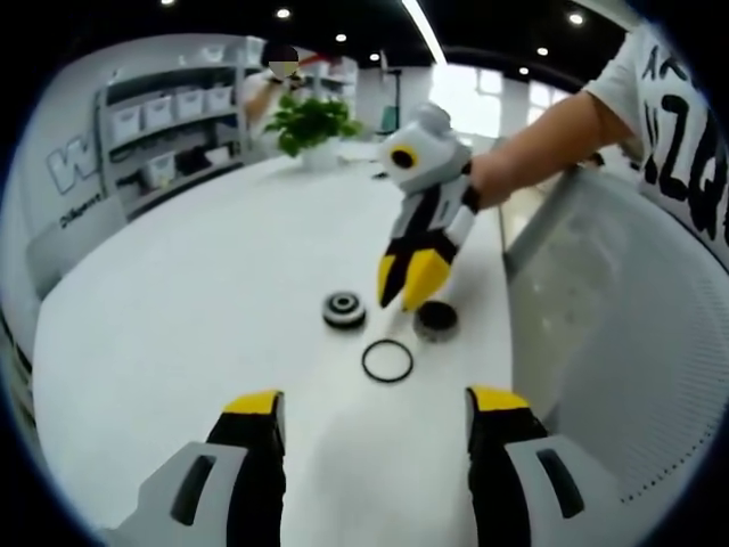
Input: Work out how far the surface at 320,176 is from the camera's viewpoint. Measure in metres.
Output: About 0.752 metres
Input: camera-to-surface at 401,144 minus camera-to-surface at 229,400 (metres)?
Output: About 0.040 metres
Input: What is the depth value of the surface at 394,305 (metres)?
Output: About 0.256 metres
